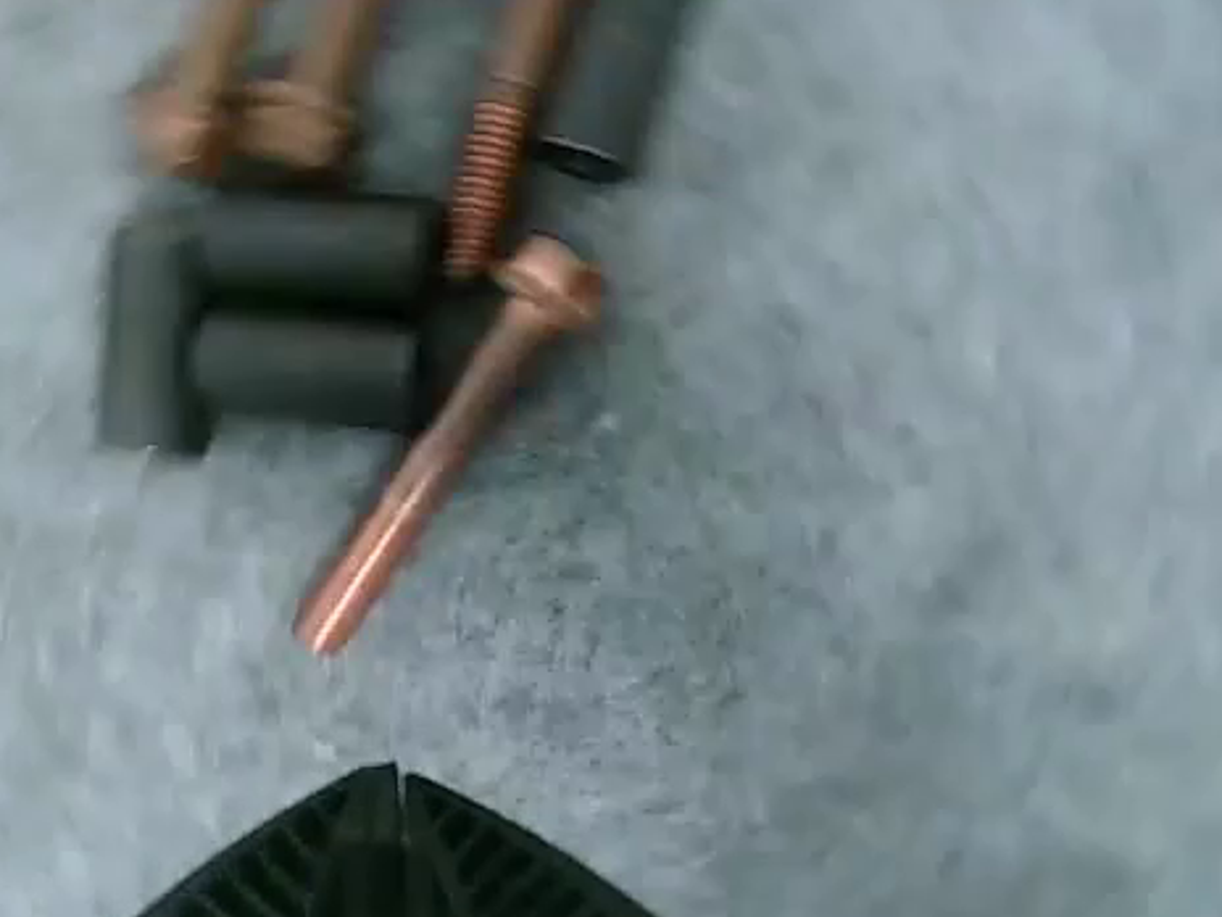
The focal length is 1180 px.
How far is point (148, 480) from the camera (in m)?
0.204
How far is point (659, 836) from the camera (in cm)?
19.7
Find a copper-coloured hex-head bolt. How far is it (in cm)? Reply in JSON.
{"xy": [301, 122], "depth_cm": 17.7}
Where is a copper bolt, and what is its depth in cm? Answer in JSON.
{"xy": [554, 288], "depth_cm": 17.2}
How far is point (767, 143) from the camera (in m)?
0.181
